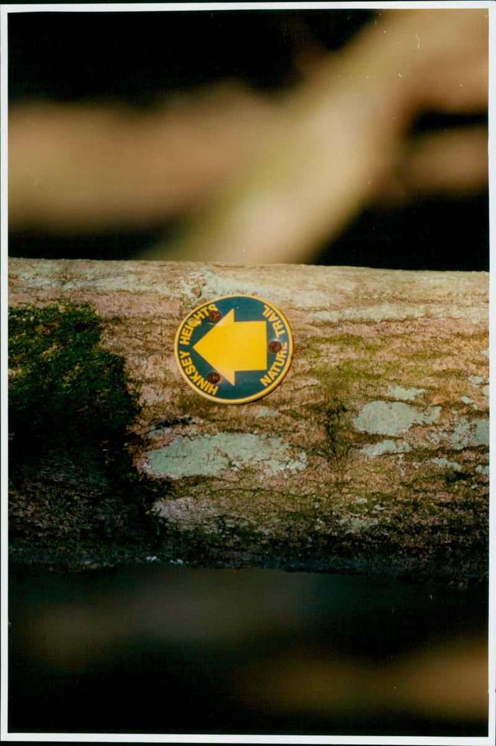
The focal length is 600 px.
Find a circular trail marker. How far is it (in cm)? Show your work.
Location: (234, 349)
Endpoints: (177, 358), (291, 338)
Apparent size = sqrt((291 - 177)^2 + (358 - 338)^2) = 116 px
Actual size ≈ 7.6 cm
Depth = focal length * actual size / apparent size = 600 * 7.6 / 116 = 39.3 cm
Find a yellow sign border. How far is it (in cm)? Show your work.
Location: (253, 395)
Endpoints: (173, 348), (291, 356)
Apparent size = sqrt((291 - 173)^2 + (356 - 348)^2) = 118 px
Actual size ≈ 7.5 cm
Depth = focal length * actual size / apparent size = 600 * 7.5 / 118 = 38.1 cm
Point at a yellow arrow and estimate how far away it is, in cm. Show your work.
Location: (234, 346)
Endpoints: (194, 350), (266, 343)
Apparent size = sqrt((266 - 194)^2 + (350 - 343)^2) = 72 px
Actual size ≈ 4.7 cm
Depth = focal length * actual size / apparent size = 600 * 4.7 / 72 = 39.2 cm
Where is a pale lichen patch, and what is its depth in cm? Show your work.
Location: (224, 455)
Endpoints: (147, 458), (304, 452)
Apparent size = sqrt((304 - 147)^2 + (458 - 452)^2) = 157 px
Actual size ≈ 9.7 cm
Depth = focal length * actual size / apparent size = 600 * 9.7 / 157 = 37.1 cm
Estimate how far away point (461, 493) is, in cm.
37.2
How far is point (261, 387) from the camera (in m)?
0.380
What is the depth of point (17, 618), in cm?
46.3
